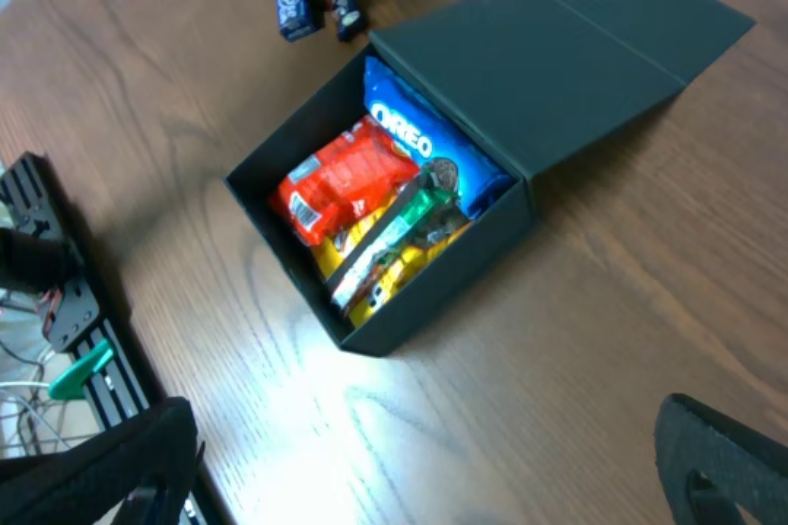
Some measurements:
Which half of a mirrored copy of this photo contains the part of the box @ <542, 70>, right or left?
Left
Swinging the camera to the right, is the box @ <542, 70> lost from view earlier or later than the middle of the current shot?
Later
